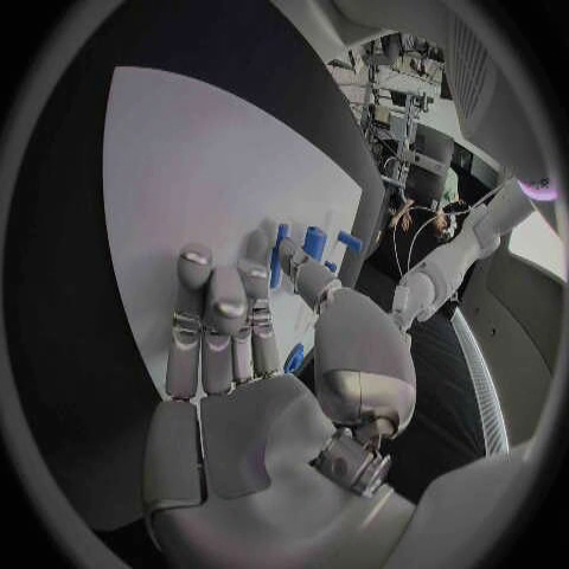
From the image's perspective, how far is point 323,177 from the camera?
0.557ft

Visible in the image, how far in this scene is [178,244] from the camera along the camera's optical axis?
8.4 cm

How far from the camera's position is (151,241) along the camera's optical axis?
7.0cm

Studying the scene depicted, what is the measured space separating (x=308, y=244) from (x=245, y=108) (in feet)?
0.363

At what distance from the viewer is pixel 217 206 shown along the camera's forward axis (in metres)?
0.094

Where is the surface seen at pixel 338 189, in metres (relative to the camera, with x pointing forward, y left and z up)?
(0.209, -0.086, 0.111)

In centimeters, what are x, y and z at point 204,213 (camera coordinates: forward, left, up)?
(9.0, 4.8, 3.5)

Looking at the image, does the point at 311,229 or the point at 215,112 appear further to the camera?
the point at 311,229

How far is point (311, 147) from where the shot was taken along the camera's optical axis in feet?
0.449

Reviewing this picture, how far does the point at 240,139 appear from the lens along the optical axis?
8.6cm

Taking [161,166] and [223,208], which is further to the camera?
[223,208]

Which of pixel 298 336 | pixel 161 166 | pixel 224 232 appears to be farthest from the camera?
pixel 298 336

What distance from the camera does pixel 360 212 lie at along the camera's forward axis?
0.355 metres

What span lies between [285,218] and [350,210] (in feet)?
0.647

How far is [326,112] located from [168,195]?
17.2 centimetres

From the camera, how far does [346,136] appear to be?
180 millimetres

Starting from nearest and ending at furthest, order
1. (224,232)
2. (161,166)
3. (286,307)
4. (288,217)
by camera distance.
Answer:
1. (161,166)
2. (224,232)
3. (288,217)
4. (286,307)

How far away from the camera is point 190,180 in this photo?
75mm

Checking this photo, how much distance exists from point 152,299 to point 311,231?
0.462 feet

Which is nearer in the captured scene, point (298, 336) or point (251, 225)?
point (251, 225)

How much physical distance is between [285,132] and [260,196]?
5.0cm

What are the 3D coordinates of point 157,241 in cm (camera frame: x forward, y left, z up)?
(7.3, 7.0, 1.9)

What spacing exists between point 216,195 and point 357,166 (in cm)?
27.0
